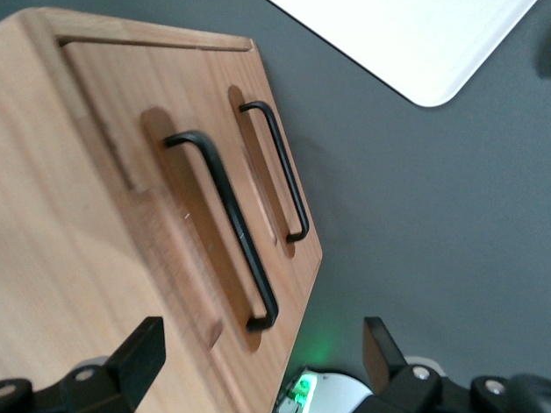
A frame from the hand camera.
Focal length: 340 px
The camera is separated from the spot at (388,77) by 41.5 centimeters.
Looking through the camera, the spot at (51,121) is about 18.0 centimeters away.
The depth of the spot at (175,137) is 22.7 centimeters.
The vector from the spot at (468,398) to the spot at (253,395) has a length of 21.9 centimeters.
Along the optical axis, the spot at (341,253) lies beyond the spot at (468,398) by 45.4 centimeters.
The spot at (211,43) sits 34.1 centimeters from the camera.
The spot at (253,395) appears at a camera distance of 27.2 centimeters.
